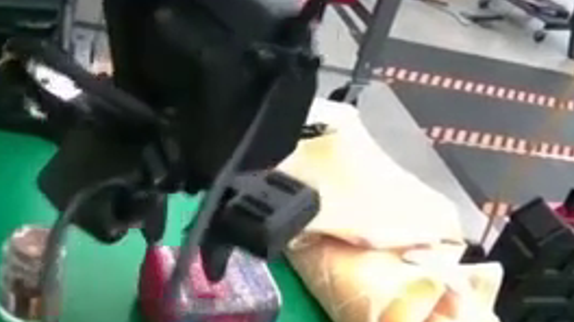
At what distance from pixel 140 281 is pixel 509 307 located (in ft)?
5.38

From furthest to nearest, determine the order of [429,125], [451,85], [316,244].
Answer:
[451,85] → [429,125] → [316,244]

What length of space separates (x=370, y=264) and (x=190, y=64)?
29.1 centimetres

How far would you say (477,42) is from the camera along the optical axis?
4.23 m

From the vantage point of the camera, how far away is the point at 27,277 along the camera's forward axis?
42.1 centimetres

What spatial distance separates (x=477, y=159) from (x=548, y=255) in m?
1.10

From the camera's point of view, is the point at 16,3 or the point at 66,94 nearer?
the point at 66,94

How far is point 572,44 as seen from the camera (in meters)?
4.27

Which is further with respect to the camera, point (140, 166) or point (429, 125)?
point (429, 125)

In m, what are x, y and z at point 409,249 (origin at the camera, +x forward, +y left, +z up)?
(0.562, -0.096, -0.071)

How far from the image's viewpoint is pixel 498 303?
196.2 cm

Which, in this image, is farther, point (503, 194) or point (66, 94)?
point (503, 194)

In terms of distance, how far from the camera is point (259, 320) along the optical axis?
449mm

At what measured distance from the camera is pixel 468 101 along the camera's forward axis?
11.251 feet

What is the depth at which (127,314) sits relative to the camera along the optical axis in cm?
48.2

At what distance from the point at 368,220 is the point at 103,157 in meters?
0.28

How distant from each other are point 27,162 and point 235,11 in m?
0.37

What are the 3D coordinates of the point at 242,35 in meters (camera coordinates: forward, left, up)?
(0.286, 0.018, 0.049)

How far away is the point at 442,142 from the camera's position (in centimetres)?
293.6

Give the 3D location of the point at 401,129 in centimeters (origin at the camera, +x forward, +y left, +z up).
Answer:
(291.7, -45.5, 11.9)

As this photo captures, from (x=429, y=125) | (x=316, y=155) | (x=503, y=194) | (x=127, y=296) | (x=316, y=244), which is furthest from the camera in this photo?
(x=429, y=125)

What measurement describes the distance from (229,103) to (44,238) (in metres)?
0.20

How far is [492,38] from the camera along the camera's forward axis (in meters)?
4.40
